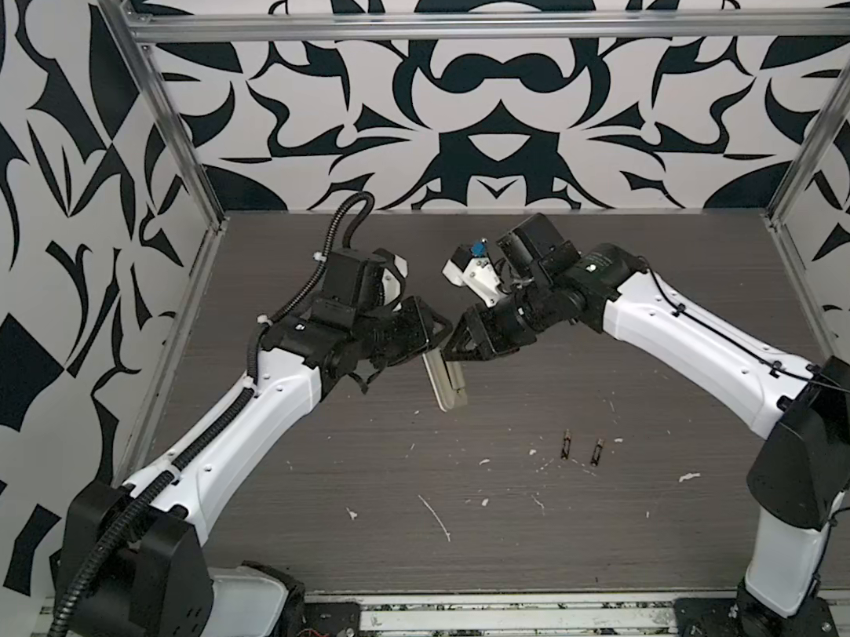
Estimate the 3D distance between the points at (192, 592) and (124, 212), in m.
0.727
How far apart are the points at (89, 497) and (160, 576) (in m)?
0.079
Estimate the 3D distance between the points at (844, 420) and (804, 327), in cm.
63.7
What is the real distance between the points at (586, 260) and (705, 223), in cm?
74.6
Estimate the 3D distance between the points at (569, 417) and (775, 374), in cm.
47.9
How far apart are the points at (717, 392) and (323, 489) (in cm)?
59.0
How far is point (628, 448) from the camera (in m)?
0.915
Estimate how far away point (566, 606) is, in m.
0.784
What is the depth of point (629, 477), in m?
0.887
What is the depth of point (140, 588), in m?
0.406
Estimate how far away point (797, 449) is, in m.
0.458
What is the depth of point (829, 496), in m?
0.489
